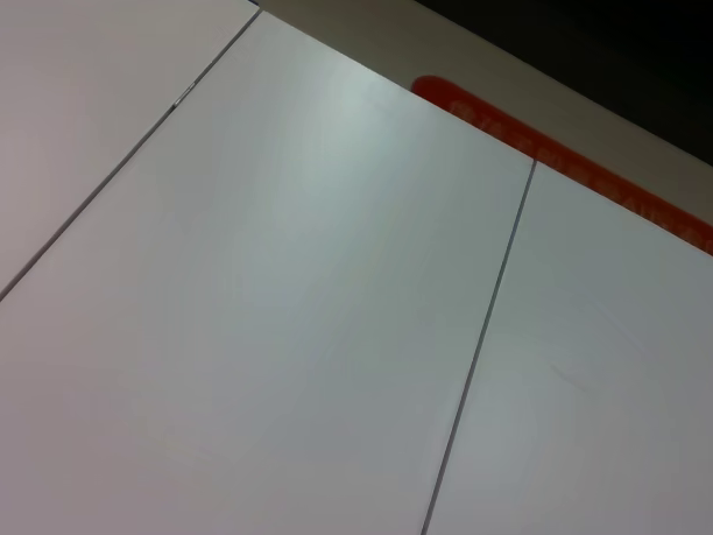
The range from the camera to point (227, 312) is 65.2cm.
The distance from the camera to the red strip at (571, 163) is 215.0cm.
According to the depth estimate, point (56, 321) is 59.3cm from the camera.
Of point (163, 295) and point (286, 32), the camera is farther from point (286, 32).
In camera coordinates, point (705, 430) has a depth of 77.8cm.
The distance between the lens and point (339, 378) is 65.7cm.
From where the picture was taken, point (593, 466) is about 70.2cm away.
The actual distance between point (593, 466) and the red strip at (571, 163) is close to 159.0cm.
